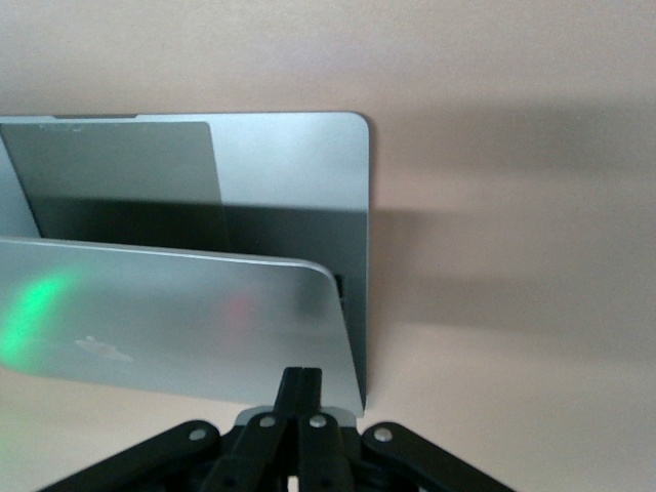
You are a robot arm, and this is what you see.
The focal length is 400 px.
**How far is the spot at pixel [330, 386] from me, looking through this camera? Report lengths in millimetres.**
~248mm

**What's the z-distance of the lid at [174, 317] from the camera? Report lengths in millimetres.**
~206mm

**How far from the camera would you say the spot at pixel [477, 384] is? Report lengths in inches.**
~10.4in

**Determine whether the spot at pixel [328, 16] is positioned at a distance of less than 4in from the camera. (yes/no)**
no

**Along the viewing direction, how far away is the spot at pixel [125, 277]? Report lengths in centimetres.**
~18.4cm

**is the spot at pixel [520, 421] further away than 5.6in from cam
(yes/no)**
yes

